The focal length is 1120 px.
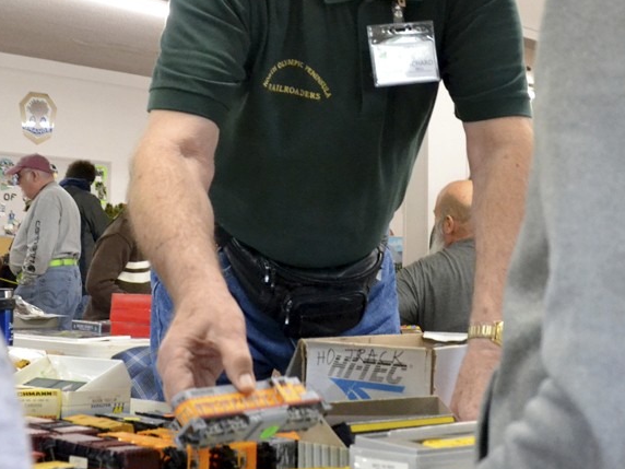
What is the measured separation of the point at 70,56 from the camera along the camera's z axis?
1110 cm

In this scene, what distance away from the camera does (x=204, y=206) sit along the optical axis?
1.67 m

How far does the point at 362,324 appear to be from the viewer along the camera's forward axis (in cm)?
198

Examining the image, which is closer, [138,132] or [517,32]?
[517,32]

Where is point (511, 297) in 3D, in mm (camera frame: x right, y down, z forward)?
(141, 45, 788)

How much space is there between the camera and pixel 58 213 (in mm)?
7372

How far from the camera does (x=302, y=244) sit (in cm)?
187

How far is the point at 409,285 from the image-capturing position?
4000 mm

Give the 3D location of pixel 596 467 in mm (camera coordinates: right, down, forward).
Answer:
(158, 129, 624)

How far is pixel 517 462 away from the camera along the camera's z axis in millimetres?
656

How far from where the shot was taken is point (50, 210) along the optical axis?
289 inches

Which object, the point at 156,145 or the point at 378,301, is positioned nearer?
the point at 156,145

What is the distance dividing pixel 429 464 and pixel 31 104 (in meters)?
10.8

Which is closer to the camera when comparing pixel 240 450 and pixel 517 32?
pixel 240 450

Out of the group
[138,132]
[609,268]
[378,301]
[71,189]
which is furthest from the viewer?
[138,132]

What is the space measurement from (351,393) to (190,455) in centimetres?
56

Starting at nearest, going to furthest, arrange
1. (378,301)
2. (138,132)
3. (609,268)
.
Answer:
(609,268), (378,301), (138,132)

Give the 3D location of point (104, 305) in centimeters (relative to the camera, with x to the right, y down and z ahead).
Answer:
(-117, 40, 647)

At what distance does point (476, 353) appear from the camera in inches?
62.3

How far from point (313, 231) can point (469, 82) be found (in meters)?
0.37

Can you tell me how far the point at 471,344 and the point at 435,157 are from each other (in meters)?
6.10

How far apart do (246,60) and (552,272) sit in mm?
1217

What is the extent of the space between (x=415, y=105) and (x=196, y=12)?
0.40 m
